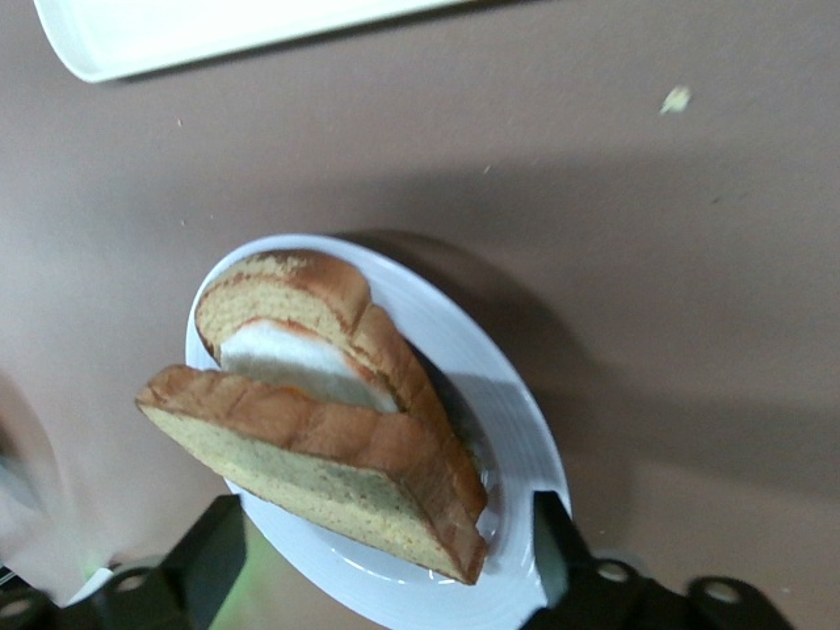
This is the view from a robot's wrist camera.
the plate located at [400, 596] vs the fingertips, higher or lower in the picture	lower
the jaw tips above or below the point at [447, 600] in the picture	above
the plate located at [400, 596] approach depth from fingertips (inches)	3.3
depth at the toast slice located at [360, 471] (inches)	6.1
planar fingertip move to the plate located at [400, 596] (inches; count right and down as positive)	+0.0, +3.7
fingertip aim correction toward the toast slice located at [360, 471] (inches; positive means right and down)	-0.3, -0.5
